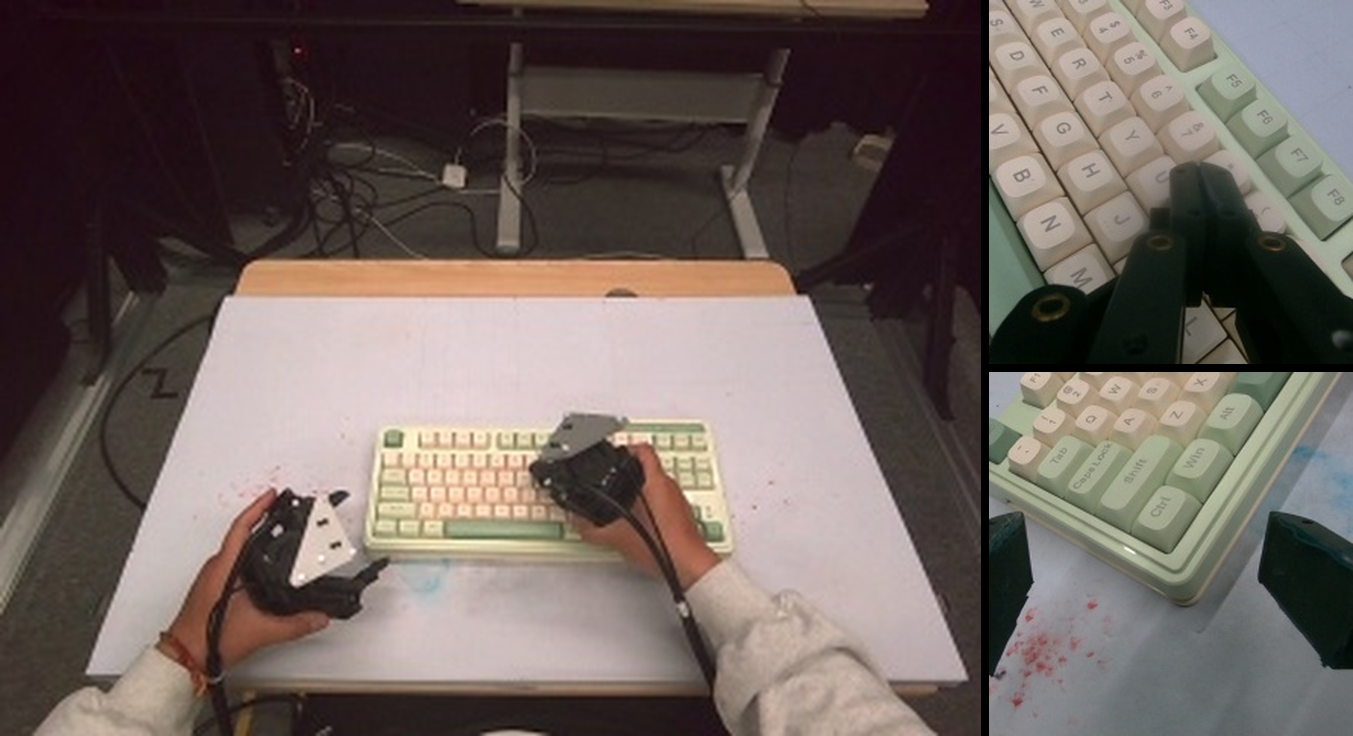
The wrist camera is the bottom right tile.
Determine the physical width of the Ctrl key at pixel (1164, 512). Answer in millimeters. 16
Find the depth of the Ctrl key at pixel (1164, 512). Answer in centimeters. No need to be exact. 12
